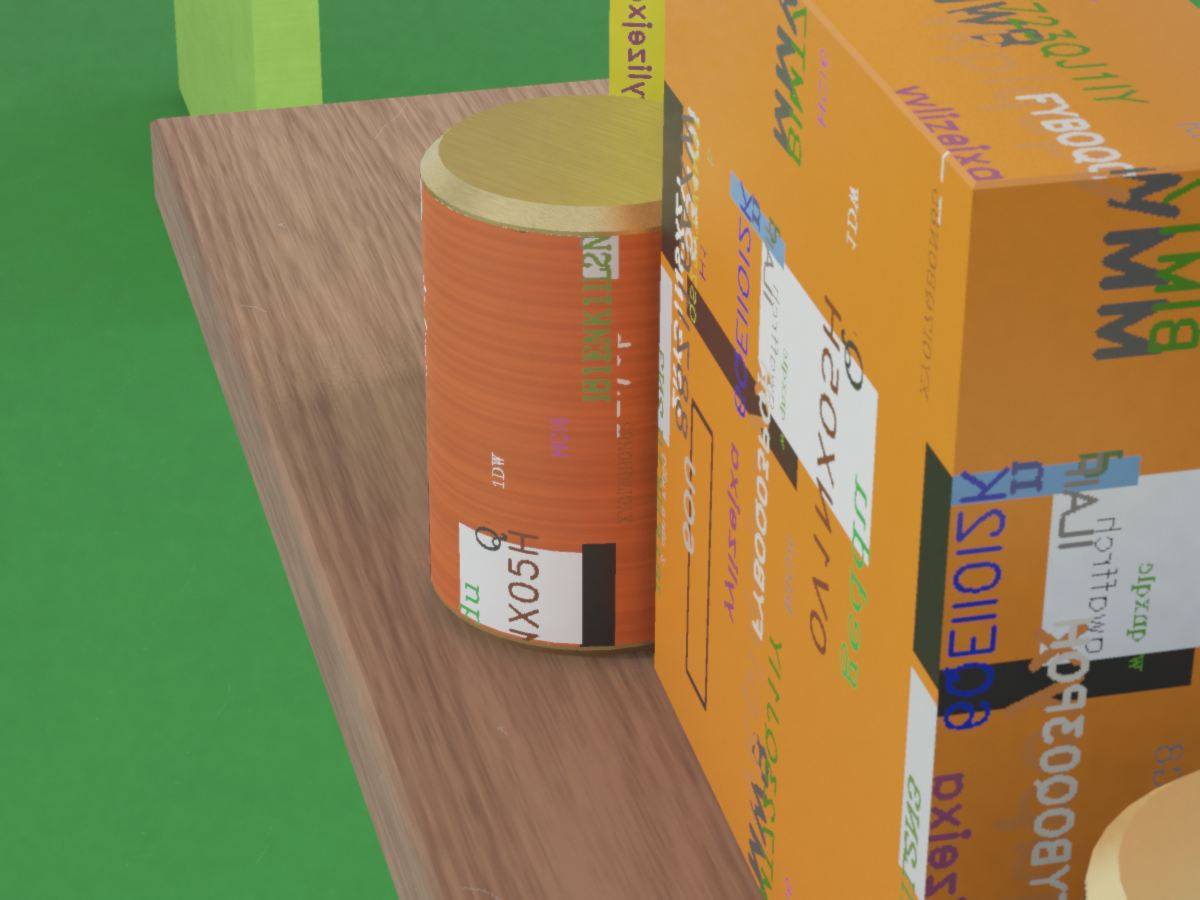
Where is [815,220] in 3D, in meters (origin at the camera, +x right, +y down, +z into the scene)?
(0.037, -0.039, 0.499)

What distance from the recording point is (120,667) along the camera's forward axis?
2150mm

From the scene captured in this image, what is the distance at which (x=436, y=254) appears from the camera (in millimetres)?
635

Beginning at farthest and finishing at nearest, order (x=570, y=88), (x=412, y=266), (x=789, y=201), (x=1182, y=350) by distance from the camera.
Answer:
(x=570, y=88)
(x=412, y=266)
(x=789, y=201)
(x=1182, y=350)

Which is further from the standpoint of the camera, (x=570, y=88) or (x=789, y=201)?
(x=570, y=88)

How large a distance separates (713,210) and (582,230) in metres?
0.053

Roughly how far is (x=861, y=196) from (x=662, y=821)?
181mm

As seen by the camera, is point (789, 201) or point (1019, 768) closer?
point (1019, 768)

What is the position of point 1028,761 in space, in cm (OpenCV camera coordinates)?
(6.9, 5.0, 47.0)

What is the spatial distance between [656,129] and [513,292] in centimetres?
5.8

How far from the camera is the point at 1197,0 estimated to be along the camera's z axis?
11.465ft

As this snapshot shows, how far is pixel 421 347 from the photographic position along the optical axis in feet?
2.647

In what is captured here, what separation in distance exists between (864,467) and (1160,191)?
3.16 inches

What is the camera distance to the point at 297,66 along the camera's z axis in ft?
8.536

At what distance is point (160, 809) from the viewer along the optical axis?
198.8 centimetres

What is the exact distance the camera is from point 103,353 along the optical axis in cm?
262.0

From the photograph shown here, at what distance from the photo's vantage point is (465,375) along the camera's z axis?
2.096 ft

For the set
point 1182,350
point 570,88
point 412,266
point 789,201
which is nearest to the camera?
point 1182,350

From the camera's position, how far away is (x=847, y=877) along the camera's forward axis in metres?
0.521

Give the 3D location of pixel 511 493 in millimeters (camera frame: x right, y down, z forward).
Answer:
(-19, 10, 644)

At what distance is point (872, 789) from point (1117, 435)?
3.44 inches

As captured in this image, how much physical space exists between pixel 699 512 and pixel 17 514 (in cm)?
182.1

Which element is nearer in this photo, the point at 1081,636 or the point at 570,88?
the point at 1081,636
